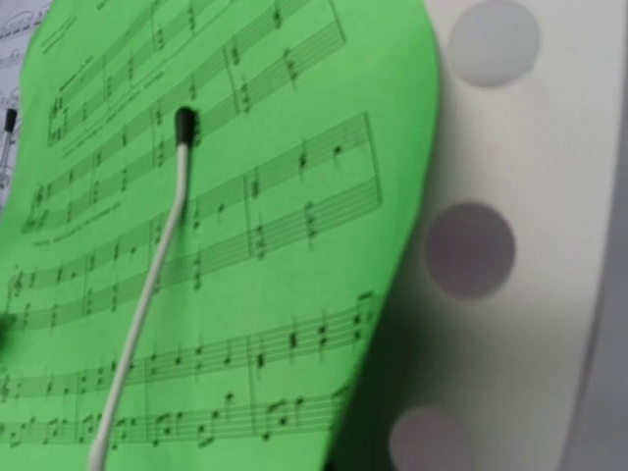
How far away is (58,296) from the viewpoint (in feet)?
0.591
